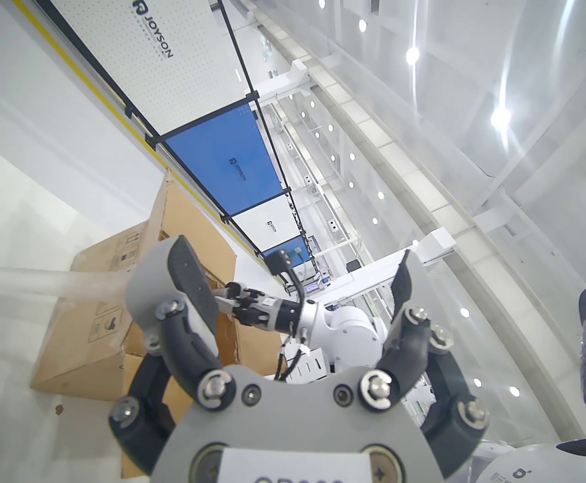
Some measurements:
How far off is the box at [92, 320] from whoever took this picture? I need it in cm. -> ~27 cm
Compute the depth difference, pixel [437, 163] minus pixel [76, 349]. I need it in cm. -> ~795 cm
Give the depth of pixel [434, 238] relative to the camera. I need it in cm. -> ~741 cm
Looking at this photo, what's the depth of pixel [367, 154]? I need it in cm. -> ~938 cm
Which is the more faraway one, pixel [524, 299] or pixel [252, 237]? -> Pixel [524, 299]
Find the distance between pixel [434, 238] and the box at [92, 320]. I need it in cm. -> ~867 cm
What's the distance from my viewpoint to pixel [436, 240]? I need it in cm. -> ~739 cm
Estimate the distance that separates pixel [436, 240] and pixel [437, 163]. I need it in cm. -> ~314 cm
